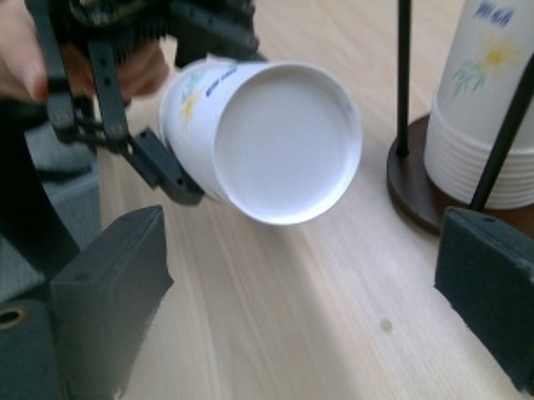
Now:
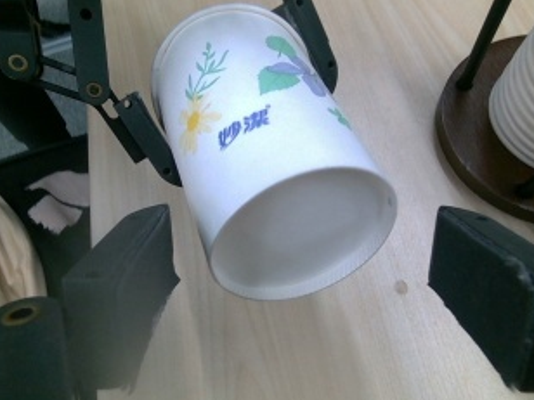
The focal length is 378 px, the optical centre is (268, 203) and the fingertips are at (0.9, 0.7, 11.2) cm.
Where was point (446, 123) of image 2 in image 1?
[395, 182]
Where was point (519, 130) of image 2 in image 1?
[448, 176]
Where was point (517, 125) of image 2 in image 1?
[445, 173]
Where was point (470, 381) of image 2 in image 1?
out of view
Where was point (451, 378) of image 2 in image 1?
out of view
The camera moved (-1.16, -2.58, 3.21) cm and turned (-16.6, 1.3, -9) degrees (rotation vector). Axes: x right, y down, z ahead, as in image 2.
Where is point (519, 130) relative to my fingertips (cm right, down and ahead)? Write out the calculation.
Match in image 1: (448, 176)
Lens distortion: small
Corrected for the turn = (448, 176) rotated by (16.6, -1.3, 9) degrees = (458, 92)
Parallax in x = 458 − 519 = -61 px
Pixels from centre = 458 − 268 = 190 px
Depth = (focal length × move right − pixels from centre × move ahead) / parallax = (378 × (-1.16) − 190 × 3.21) / (-61) = (-438.48 − 609.9) / (-61) = -1048.38 / (-61) = 17.2 cm
Right of the camera = (x − centre x) × depth / focal length = (519 − 268) × 17.2 / 378 = 11.4 cm
Down from the camera = (y − centre y) × depth / focal length = (130 − 203) × 17.2 / 378 = -3.3 cm
From the fingertips = (right, down, depth) − fingertips = (11.4, -3.3, 17.2) − (0.9, 0.7, 11.2) = (10.5, -4.0, 6.0) cm
Between the fingers? no
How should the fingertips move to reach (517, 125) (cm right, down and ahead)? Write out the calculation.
Match in image 1: (445, 173)
Lens distortion: small
Corrected for the turn = (445, 173) rotated by (16.6, -1.3, 9) degrees = (456, 88)
Parallax in x = 456 − 517 = -61 px
Pixels from centre = 456 − 268 = 188 px
Depth = (focal length × move right − pixels from centre × move ahead) / parallax = (378 × (-1.16) − 188 × 3.21) / (-61) = (-438.48 − 603.48) / (-61) = -1041.96 / (-61) = 17.1 cm
Right of the camera = (x − centre x) × depth / focal length = (517 − 268) × 17.1 / 378 = 11.3 cm
Down from the camera = (y − centre y) × depth / focal length = (125 − 203) × 17.1 / 378 = -3.5 cm
From the fingertips = (right, down, depth) − fingertips = (11.3, -3.5, 17.1) − (0.9, 0.7, 11.2) = (10.4, -4.2, 5.9) cm
Between the fingers? no
